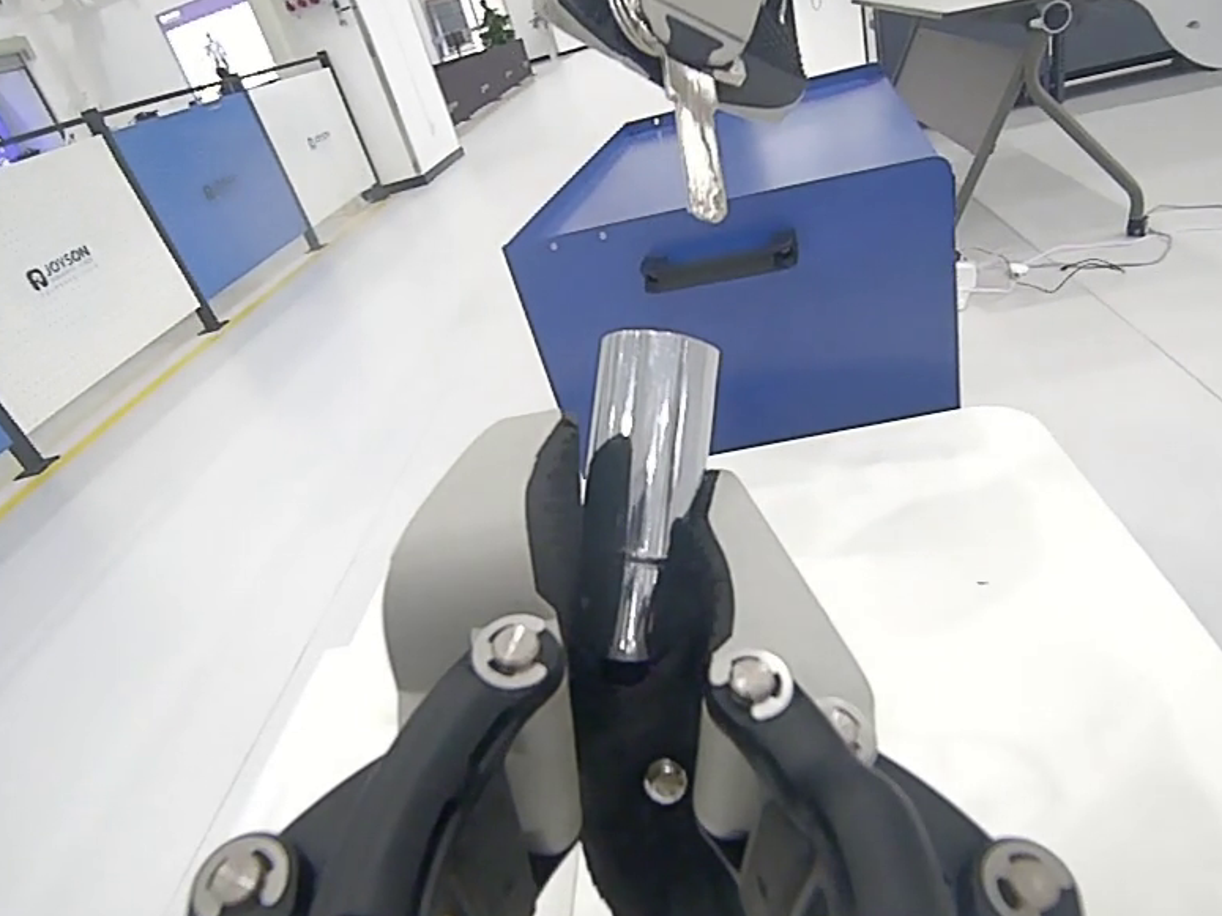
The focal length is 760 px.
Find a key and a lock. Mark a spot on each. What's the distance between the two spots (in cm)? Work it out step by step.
Key: pixel (700, 147), depth ≈ 14.0 cm
Lock: pixel (640, 481), depth ≈ 11.8 cm
Offset in the image plane ≈ 6.4 cm
Depth offset = 14.0 − 11.8 = 2.2 cm
Distance = √(offset in the image plane² + depth offset²) = √(6.4² + 2.2²) = 6.8 cm
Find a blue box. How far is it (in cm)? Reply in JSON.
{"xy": [749, 281], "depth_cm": 69.2}
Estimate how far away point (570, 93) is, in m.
6.83
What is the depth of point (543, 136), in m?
6.07
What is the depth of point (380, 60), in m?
5.40
